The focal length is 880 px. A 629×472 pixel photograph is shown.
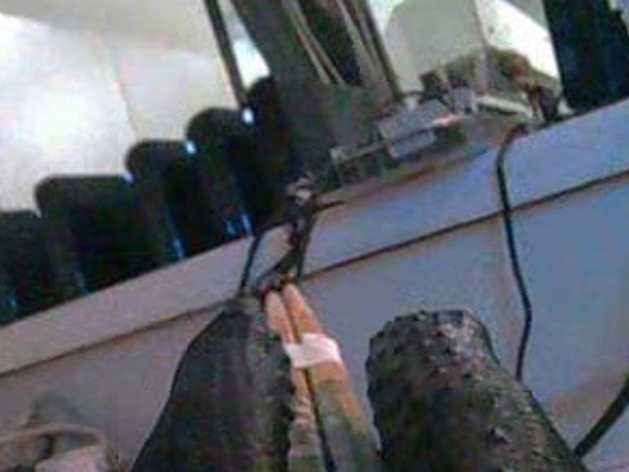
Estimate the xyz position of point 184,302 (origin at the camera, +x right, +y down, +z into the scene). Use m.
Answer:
(-0.098, 0.051, 0.640)

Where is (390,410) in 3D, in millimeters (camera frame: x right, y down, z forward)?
(7, 16, 80)

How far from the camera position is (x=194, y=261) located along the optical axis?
0.626m

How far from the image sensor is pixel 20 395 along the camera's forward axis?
743 mm

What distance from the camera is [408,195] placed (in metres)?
0.537

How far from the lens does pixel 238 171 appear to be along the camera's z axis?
0.690 meters

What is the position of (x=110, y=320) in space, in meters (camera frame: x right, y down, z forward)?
(-0.162, 0.068, 0.676)

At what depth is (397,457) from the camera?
0.076 metres

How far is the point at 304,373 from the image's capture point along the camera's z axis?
10.0 centimetres

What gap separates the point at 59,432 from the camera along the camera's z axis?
69.6 cm

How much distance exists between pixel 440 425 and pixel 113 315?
0.629m

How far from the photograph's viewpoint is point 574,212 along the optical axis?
499 millimetres

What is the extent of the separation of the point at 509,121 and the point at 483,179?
36mm

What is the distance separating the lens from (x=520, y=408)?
73 millimetres

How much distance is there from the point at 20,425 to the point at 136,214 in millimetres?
213

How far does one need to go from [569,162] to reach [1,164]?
0.664m

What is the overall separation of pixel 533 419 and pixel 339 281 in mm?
499

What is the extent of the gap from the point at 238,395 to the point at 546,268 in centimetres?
45.5
